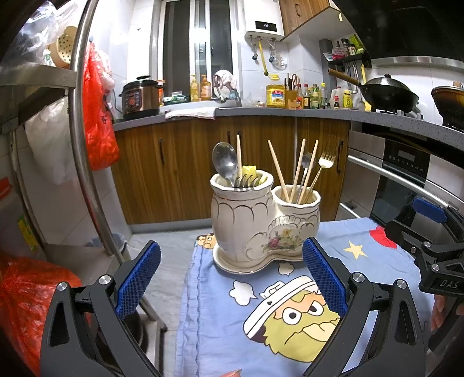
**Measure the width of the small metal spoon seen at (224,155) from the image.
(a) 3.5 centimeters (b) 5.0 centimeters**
a

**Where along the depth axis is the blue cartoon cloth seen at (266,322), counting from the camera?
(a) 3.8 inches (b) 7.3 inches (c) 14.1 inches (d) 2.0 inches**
b

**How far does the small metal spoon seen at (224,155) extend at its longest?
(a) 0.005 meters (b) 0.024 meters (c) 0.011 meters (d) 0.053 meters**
d

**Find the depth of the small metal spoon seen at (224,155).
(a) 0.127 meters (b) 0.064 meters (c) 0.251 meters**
c

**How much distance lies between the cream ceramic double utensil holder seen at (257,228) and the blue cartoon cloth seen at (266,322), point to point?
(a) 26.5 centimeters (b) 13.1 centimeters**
b

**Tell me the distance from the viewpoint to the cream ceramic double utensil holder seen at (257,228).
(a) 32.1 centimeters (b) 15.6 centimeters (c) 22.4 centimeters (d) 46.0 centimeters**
c

